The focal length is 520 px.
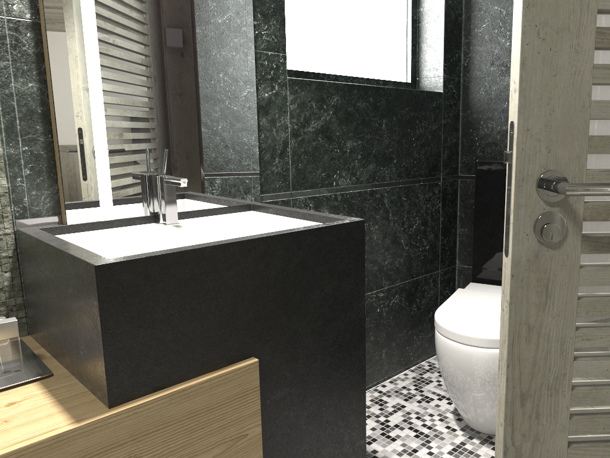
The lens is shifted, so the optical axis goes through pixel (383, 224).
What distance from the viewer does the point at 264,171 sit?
208 cm

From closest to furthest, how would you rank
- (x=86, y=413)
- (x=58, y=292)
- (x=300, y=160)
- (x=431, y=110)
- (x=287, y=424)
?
(x=86, y=413) < (x=58, y=292) < (x=287, y=424) < (x=300, y=160) < (x=431, y=110)

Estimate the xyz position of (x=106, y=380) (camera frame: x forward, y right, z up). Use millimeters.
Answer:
(1124, -597, -336)

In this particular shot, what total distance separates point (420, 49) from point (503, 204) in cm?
100

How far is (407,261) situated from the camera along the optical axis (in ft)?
9.26

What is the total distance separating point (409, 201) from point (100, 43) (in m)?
1.62

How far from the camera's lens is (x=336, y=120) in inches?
91.8

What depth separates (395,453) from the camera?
2.18 m

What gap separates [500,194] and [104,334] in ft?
6.85

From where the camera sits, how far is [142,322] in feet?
3.82

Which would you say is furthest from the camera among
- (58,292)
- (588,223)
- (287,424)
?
(287,424)

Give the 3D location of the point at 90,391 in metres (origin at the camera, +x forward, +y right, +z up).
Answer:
(1.21, -0.68, -0.39)

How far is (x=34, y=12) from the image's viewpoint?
1.46 meters

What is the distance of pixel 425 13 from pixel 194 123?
1.63 m

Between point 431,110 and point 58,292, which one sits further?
point 431,110

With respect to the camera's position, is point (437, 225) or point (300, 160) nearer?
point (300, 160)

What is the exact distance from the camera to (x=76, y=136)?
154 centimetres

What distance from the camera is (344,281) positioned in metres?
1.62

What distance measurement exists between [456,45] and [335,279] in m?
1.85

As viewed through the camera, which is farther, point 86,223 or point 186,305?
point 86,223

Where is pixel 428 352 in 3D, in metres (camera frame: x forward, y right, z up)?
(3.07, 0.27, -0.75)

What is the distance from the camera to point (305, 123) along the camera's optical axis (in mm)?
2208

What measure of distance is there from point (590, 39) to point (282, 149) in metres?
1.42
